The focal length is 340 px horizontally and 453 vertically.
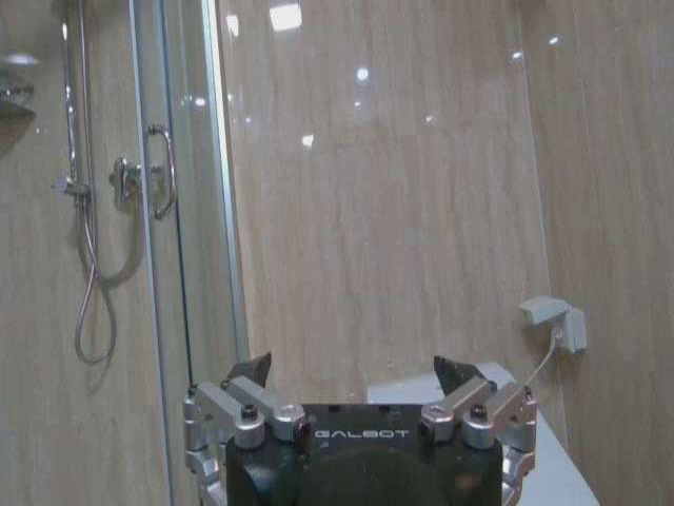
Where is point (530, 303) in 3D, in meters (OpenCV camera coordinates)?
(0.578, 0.099, 1.048)

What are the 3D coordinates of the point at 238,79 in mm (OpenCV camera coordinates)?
(-345, -452, 1143)

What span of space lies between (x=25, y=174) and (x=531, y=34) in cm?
166.6

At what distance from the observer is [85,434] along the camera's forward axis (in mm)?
1064

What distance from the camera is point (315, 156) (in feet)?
3.686

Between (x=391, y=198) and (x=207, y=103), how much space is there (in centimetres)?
63.2

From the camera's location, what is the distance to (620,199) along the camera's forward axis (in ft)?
2.723

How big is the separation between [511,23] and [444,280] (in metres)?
0.695

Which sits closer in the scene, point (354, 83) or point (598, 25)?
point (598, 25)

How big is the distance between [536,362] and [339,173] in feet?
2.578

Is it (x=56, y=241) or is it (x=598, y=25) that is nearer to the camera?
(x=598, y=25)

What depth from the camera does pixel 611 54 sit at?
82.1 centimetres

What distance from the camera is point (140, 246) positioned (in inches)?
41.66

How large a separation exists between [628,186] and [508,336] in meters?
0.465

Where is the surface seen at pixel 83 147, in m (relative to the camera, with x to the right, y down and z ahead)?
(-0.803, -0.264, 1.058)

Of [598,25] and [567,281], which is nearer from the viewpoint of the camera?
[598,25]

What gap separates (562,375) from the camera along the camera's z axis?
3.591ft

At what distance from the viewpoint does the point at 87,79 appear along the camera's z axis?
110.2 centimetres

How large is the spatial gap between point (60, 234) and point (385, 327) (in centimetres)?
106.2

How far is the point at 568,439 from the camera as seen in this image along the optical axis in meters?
1.079

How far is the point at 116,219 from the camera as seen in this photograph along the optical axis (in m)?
1.078
